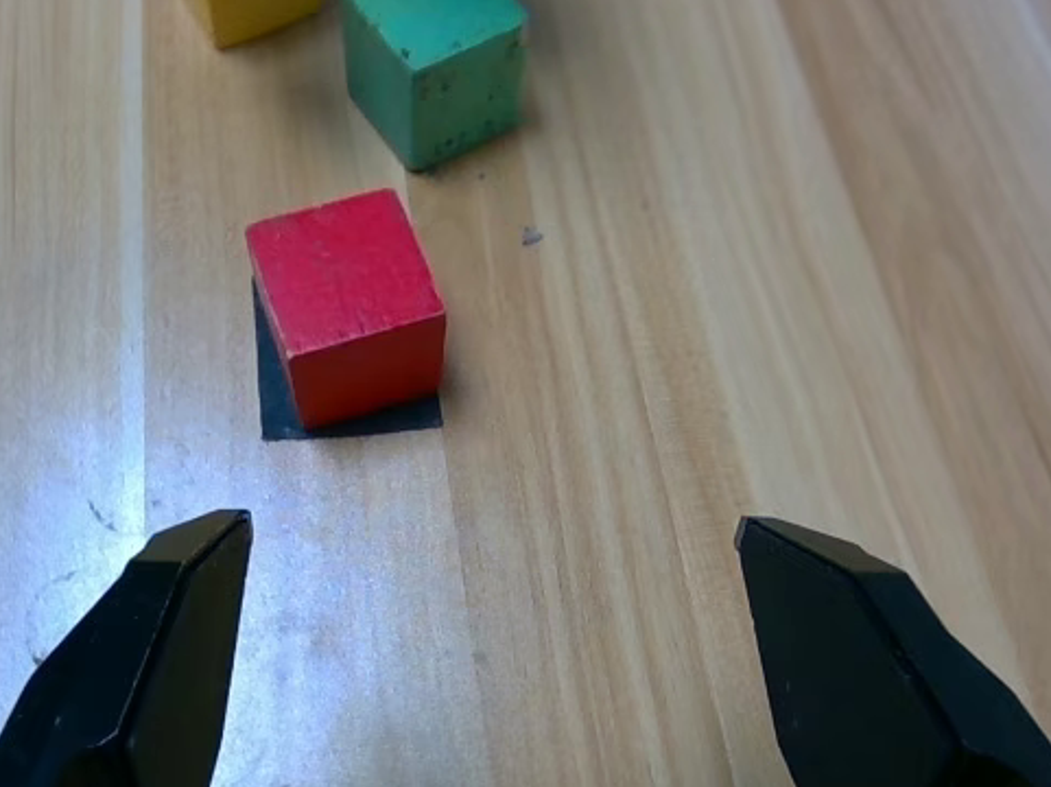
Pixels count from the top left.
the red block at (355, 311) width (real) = 0.04 m
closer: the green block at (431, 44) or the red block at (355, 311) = the red block
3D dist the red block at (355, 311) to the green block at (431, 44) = 0.09 m
